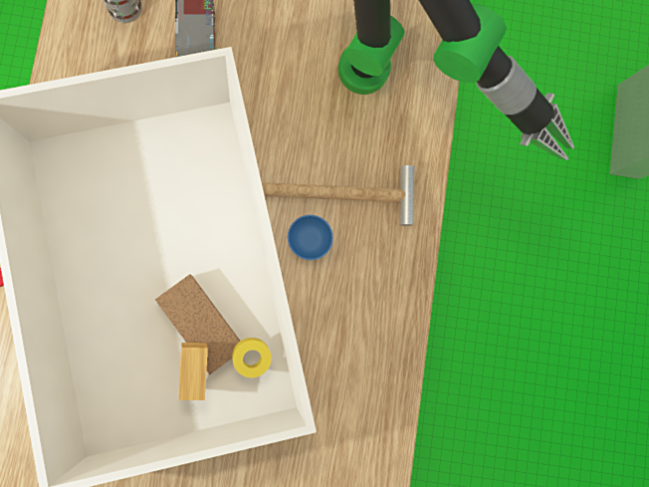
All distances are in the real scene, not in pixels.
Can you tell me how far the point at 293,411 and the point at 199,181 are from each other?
1.468ft

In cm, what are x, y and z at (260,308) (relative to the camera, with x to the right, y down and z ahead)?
(-11.7, 11.8, 118.4)

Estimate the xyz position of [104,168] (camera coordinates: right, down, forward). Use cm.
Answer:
(-40.6, -13.8, 118.3)

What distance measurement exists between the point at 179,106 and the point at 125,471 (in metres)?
0.633

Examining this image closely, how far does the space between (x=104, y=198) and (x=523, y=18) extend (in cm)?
166.2

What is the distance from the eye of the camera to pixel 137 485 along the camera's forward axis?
1.126m

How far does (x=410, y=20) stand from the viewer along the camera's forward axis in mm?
1286

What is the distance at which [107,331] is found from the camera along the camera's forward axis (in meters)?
1.149

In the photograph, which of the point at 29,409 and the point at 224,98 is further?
the point at 224,98

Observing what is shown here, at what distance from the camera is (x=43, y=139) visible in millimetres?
1178

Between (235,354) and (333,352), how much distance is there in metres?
0.191

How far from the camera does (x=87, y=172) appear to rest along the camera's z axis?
117.9 cm

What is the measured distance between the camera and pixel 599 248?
7.146 feet

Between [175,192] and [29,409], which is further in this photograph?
[175,192]

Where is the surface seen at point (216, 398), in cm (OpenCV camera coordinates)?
(-19.2, 27.7, 115.6)

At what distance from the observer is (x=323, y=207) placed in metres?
1.222

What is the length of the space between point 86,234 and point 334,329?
0.484m

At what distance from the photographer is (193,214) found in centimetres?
119.1

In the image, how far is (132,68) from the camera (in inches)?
39.06

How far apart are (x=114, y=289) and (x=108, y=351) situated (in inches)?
4.33
